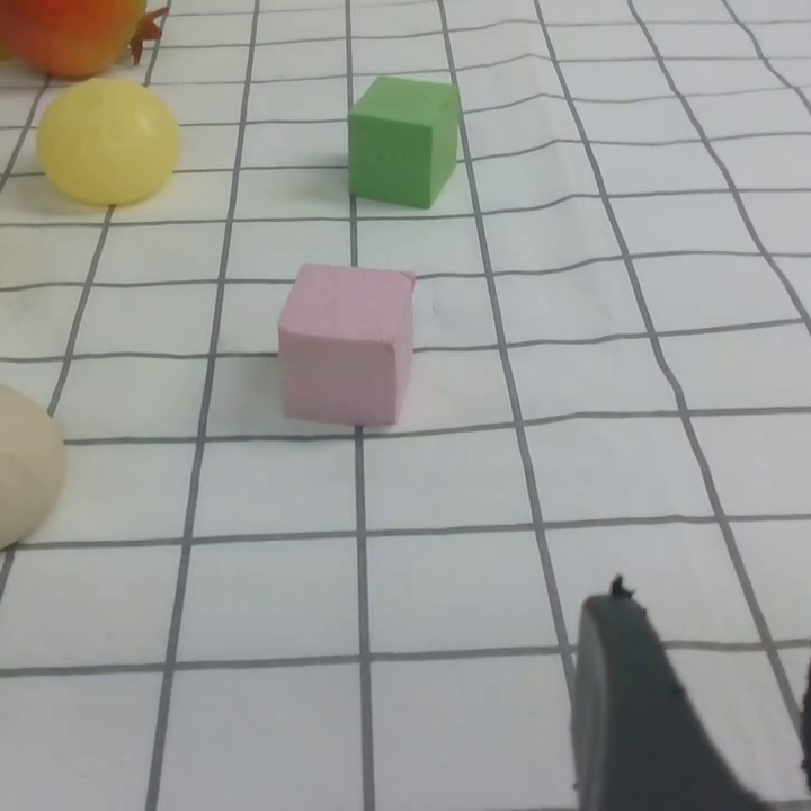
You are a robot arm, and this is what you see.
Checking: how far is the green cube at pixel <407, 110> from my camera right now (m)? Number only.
0.378
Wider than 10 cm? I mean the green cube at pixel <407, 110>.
No.
